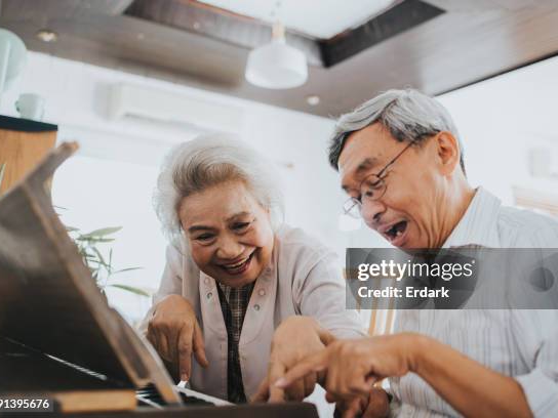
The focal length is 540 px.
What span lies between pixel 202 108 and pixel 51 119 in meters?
1.29

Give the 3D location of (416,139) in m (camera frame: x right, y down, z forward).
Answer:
(0.28, -0.14, 1.10)

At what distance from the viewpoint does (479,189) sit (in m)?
1.10

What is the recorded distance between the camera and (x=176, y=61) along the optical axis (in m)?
4.48

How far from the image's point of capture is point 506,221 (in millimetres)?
1003

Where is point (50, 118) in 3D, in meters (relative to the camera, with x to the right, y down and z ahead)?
(-1.87, -0.74, 4.46)

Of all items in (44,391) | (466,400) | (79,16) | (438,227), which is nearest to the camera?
(44,391)

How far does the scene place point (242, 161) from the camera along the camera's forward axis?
1345 millimetres

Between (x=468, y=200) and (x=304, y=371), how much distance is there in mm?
533

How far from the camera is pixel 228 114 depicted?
16.7ft

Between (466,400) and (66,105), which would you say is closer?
(466,400)

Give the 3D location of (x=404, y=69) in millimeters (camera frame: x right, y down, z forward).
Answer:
(1018, -1133, 4356)

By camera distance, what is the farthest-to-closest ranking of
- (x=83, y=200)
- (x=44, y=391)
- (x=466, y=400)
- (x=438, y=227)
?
(x=83, y=200), (x=438, y=227), (x=466, y=400), (x=44, y=391)

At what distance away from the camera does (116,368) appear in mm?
599

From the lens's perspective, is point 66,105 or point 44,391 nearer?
point 44,391

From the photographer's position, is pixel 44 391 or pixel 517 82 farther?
pixel 517 82

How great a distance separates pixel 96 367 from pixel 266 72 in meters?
2.80

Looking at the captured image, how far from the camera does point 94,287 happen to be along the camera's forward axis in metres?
0.54

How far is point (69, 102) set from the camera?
456 cm

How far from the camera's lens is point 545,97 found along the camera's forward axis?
464 cm

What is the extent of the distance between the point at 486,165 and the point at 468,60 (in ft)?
4.27

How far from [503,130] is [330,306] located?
4.48m

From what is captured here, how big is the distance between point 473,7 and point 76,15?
2.63 m
